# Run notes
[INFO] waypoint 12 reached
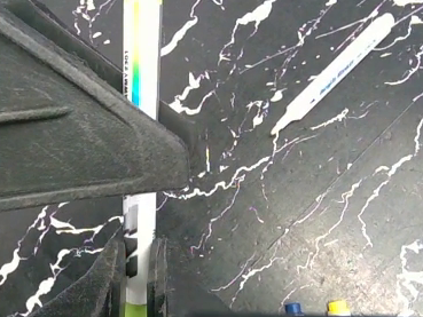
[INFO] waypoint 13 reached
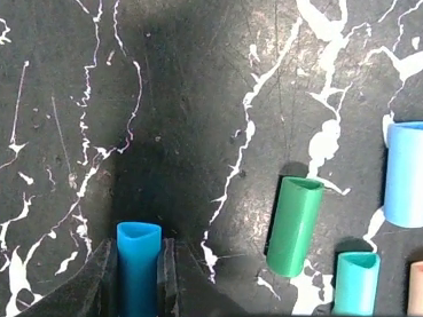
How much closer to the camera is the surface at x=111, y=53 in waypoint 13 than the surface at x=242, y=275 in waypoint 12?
16.3 cm.

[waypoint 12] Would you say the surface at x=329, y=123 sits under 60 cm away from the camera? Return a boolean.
True

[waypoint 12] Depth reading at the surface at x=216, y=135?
Approx. 32.6 cm.

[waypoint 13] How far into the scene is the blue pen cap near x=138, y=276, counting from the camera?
Approx. 12.6 cm.

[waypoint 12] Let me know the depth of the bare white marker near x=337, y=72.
Approx. 32.6 cm.

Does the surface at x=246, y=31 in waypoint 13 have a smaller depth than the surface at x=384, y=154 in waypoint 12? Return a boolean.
True

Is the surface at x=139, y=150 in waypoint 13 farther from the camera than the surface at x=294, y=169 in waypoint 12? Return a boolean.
False

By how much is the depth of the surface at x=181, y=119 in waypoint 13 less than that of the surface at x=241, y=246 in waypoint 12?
16.3 cm.

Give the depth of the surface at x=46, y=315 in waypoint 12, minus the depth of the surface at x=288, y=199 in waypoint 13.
-6.0 cm.

